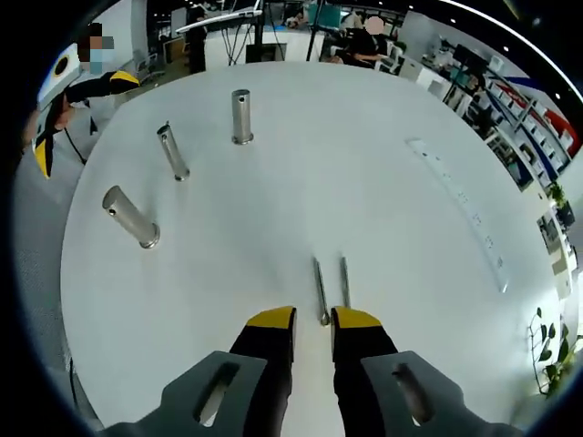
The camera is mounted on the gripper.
### depth of point (x=183, y=136)
[A] 8 in [B] 29 in [C] 54 in [D] 15 in
[A] 8 in

### So is point (x=194, y=191) further from the camera than 8.9 in, would you say?
[A] No [B] Yes
[A] No

### Q: distance between point (x=396, y=251) and point (x=388, y=98)?
[A] 35 in [B] 16 in [C] 3 in [D] 7 in
[B] 16 in

### Work out how far point (x=333, y=217) is from the camera's viewpoint.
[A] 30 in [B] 7 in [C] 3 in [D] 14 in
[B] 7 in

### Compare the depth of point (x=388, y=98) and point (x=229, y=214); which is closer to the camera?
[A] point (x=388, y=98) [B] point (x=229, y=214)
[B] point (x=229, y=214)

### which of point (x=349, y=177) and point (x=396, y=251) does the camera see from farther away
[A] point (x=396, y=251) [B] point (x=349, y=177)
[B] point (x=349, y=177)

